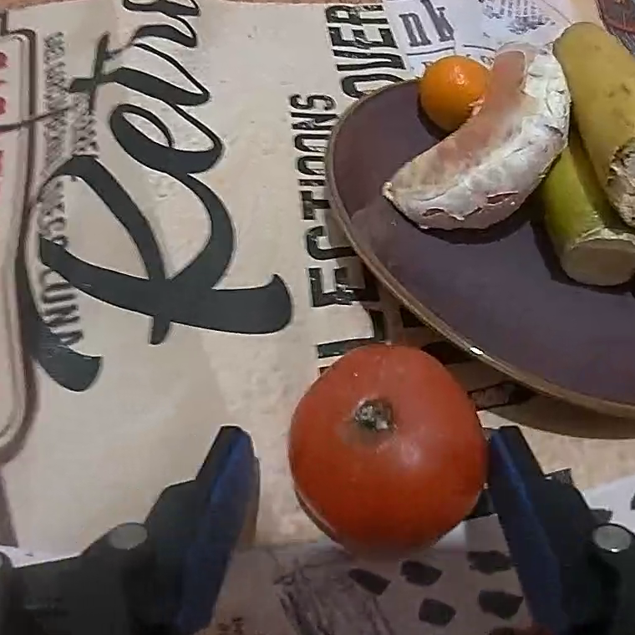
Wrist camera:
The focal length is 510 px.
the red-orange tomato-like fruit @ column 387, row 448 width (real): 45 millimeters
real distance the red-orange tomato-like fruit @ column 387, row 448 to the dark round plate @ column 610, row 350: 100 millimeters
the red-orange tomato-like fruit @ column 387, row 448 camera distance: 103 millimeters
